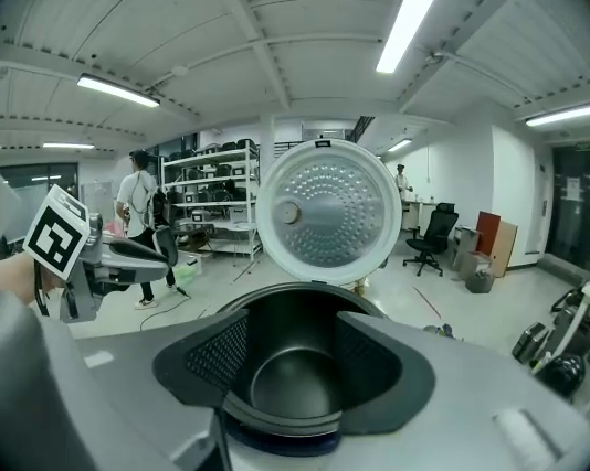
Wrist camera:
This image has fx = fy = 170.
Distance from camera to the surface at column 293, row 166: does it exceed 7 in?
yep
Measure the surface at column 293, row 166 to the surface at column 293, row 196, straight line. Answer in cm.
about 5.9 cm
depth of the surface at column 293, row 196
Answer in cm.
about 31.5 cm
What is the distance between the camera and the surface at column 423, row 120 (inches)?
about 89.8 in
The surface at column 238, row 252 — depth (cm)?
about 283.0 cm
